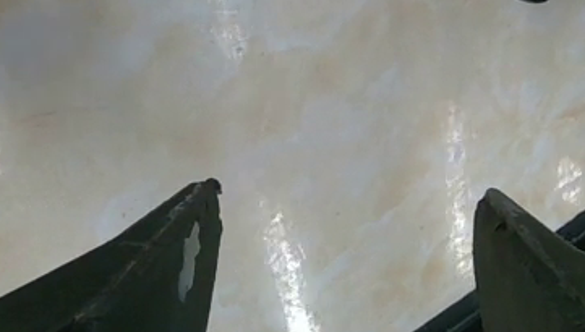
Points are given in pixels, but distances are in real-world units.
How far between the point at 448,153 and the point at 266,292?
0.090m

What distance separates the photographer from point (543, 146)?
1.027 ft

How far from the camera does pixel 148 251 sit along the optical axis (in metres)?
0.106

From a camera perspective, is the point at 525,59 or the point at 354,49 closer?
the point at 354,49

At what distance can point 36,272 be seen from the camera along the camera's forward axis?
0.201 m

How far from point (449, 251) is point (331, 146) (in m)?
0.095

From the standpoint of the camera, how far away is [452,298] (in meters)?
0.321

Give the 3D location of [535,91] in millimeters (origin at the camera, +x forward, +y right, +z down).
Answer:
(294, 105, -32)

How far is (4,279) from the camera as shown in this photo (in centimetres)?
19.7

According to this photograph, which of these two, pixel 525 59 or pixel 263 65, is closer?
pixel 263 65

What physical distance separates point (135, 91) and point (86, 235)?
44mm

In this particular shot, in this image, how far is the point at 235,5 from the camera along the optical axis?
200 millimetres

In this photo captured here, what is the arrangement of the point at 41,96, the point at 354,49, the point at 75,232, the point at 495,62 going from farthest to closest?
1. the point at 495,62
2. the point at 354,49
3. the point at 75,232
4. the point at 41,96

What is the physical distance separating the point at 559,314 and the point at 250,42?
14.1cm

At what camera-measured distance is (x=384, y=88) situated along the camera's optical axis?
9.63 inches

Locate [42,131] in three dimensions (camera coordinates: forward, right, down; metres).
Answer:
(0.186, -0.064, -0.009)

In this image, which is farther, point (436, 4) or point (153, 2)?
point (436, 4)

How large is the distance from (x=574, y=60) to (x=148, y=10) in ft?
0.655

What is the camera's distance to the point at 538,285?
0.096 metres

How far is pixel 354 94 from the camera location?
0.238 meters

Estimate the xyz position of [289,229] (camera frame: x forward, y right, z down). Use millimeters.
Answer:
(247, -1, 22)

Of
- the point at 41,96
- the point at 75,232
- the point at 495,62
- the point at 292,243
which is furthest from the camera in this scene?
the point at 495,62

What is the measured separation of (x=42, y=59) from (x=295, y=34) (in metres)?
0.075
